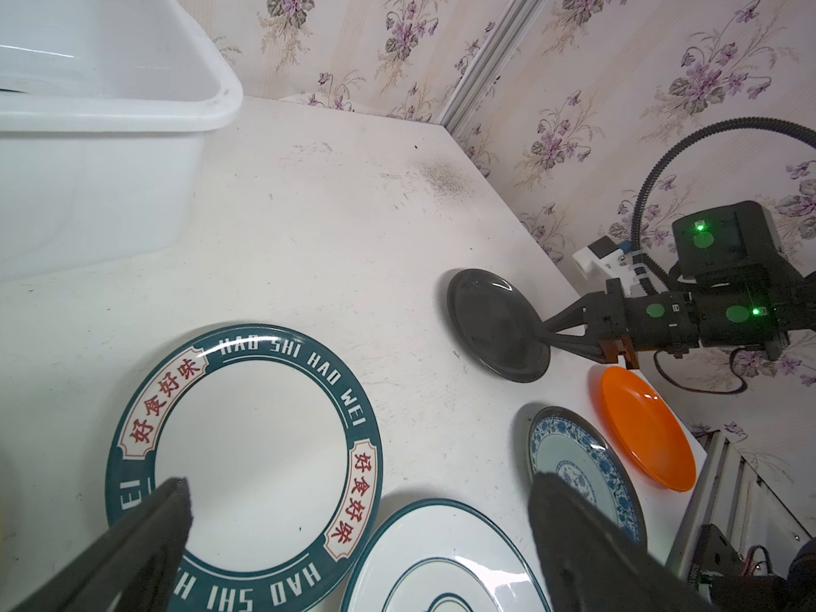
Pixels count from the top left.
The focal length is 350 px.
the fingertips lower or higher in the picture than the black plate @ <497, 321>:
lower
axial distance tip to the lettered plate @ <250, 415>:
132 millimeters
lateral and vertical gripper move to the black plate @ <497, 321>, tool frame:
right 175 millimeters, down 150 millimeters
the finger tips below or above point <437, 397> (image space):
below
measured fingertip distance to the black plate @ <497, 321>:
406 millimeters
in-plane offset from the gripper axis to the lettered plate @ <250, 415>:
left 84 millimeters, down 104 millimeters
